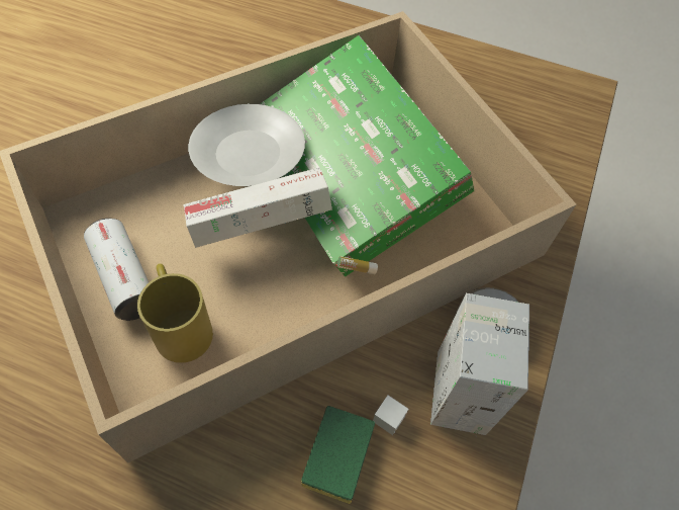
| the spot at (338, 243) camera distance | 796 millimeters. |
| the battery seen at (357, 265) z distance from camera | 782 millimeters. |
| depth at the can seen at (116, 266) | 770 millimeters. |
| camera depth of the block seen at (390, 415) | 720 millimeters. |
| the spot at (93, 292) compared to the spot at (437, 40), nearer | The spot at (93, 292). |
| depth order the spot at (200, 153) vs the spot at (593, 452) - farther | The spot at (593, 452). |
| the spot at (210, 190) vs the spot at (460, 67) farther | The spot at (460, 67). |
